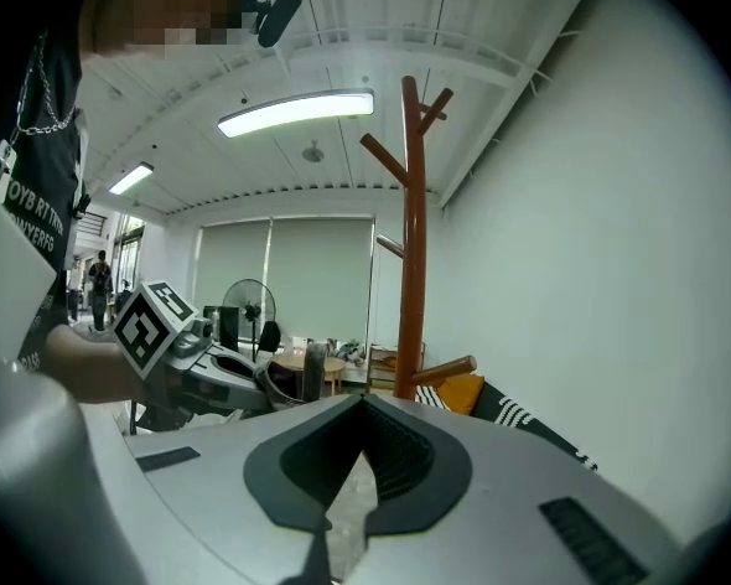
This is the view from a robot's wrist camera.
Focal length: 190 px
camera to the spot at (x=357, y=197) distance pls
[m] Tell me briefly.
Depth: 2.29 m.
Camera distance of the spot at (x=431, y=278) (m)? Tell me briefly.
Roughly 2.20 m.
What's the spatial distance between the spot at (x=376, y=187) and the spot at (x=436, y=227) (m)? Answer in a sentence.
It comes to 0.93 m.
